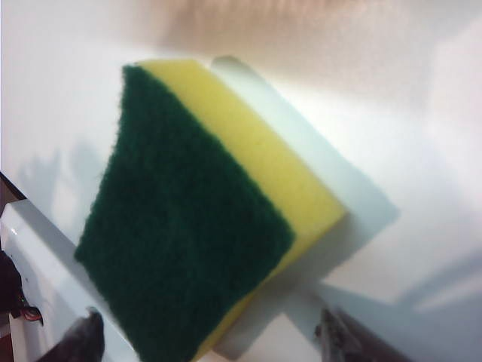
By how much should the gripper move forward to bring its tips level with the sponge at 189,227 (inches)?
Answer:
0.7 inches
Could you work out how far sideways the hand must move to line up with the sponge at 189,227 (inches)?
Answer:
Left 0.3 inches
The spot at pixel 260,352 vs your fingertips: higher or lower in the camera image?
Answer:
Lower
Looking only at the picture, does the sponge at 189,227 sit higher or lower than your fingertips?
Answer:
Higher
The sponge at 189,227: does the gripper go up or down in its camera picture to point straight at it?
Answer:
Up
